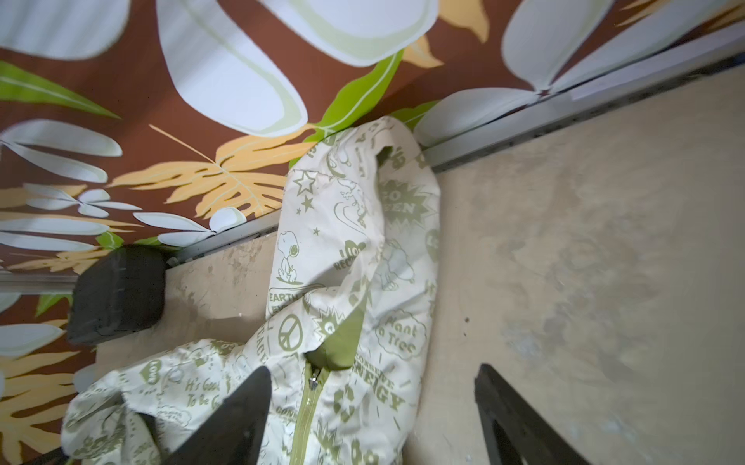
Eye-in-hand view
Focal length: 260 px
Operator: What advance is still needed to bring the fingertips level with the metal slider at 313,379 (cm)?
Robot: 11.2cm
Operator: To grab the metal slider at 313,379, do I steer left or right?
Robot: left
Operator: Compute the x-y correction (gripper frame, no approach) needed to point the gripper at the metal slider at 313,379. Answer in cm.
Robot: left 6.0cm, then down 15.7cm
